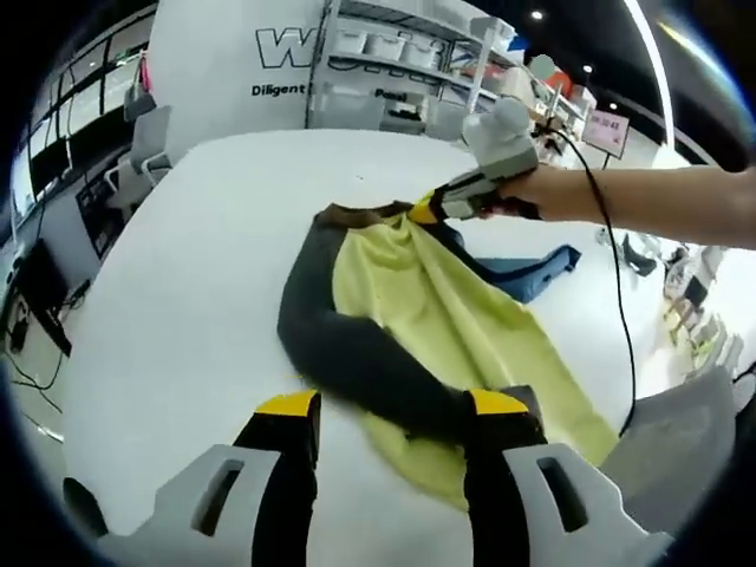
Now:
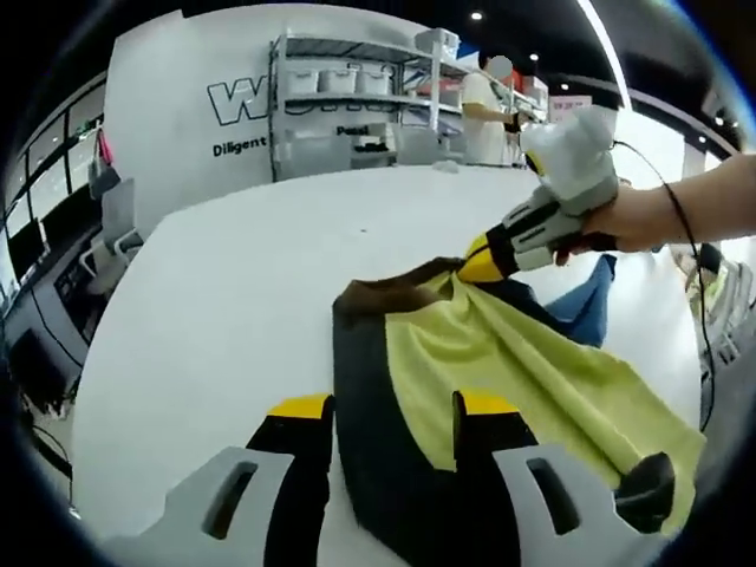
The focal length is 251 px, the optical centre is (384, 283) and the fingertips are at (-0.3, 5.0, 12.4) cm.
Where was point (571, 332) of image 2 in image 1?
[493, 281]
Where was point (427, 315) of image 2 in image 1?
[372, 232]
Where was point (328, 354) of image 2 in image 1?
[298, 249]
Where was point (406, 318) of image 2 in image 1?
[359, 232]
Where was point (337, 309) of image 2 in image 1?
[316, 220]
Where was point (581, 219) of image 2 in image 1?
[496, 183]
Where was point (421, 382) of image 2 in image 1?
[353, 273]
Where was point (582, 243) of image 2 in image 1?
[506, 206]
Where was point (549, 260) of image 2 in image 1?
[472, 213]
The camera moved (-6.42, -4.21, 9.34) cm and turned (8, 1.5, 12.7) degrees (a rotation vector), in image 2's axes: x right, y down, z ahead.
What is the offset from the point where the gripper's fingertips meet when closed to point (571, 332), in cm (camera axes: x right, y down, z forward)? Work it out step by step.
Same point in image 1: (493, 281)
Lens distortion: too large to triangulate
Estimated depth ≈ 20.5 cm
Right of the camera ≈ 19.5 cm
Down from the camera ≈ 5.1 cm
From the fingertips = (right, down, depth) - fingertips = (19.5, 5.1, 20.5) - (-0.3, 5.0, 12.4) = (19.8, 0.1, 8.1) cm
Between the fingers? no
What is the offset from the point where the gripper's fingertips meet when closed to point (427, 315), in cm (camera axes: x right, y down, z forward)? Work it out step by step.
Same point in image 1: (372, 232)
Lens distortion: small
Corrected for the turn = (372, 232) rotated by (-8, -1.5, -12.7) degrees = (359, 272)
Disparity in x = 359 - 427 = -68 px
Pixels from centre = 359 - 384 = -25 px
Depth = (focal length · move right - pixels from centre · move ahead) / disparity = (251 · (-6.42) - (-25) · 9.34) / (-68) = (-1611.42 - (-233.5)) / (-68) = -1377.92 / (-68) = 20.3 cm
Right of the camera = (x - centre x) · depth / focal length = (427 - 384) · 20.3 / 251 = 3.5 cm
Down from the camera = (y - centre y) · depth / focal length = (315 - 283) · 20.3 / 251 = 2.6 cm
From the fingertips = (right, down, depth) - fingertips = (3.5, 2.6, 20.3) - (-0.3, 5.0, 12.4) = (3.8, -2.4, 7.9) cm
Between the fingers? no
